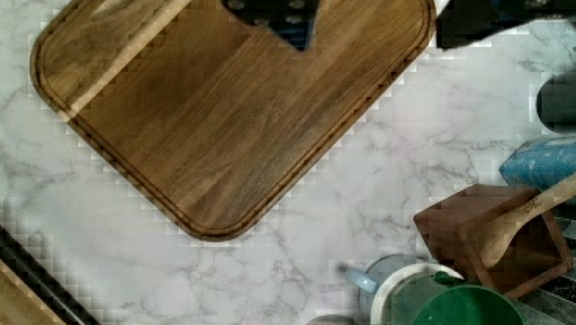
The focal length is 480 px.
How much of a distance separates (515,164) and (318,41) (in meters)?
0.263

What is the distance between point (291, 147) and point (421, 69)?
0.180m

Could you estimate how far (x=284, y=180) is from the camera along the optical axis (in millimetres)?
549

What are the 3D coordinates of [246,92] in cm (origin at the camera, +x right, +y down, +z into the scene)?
(-4.7, -7.9, 54.6)

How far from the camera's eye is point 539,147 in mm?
527

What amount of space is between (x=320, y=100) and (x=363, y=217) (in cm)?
14.6

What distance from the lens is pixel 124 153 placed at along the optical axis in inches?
21.10

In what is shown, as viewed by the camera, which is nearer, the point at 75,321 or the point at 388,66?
the point at 75,321

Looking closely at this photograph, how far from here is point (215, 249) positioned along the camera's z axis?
0.551m

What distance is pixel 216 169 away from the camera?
0.541 m

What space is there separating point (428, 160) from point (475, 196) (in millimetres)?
72

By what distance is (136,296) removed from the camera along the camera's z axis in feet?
1.783

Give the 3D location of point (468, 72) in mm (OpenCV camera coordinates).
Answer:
(214, -107, 578)

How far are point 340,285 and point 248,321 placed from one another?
11.5 centimetres

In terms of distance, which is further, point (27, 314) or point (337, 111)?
point (337, 111)

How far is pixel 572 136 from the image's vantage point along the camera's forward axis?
1.593ft

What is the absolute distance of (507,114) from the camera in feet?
1.912

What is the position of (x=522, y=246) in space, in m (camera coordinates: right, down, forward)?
(0.251, 0.090, 0.525)

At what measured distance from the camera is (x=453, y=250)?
486 millimetres

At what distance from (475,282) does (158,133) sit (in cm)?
36.2
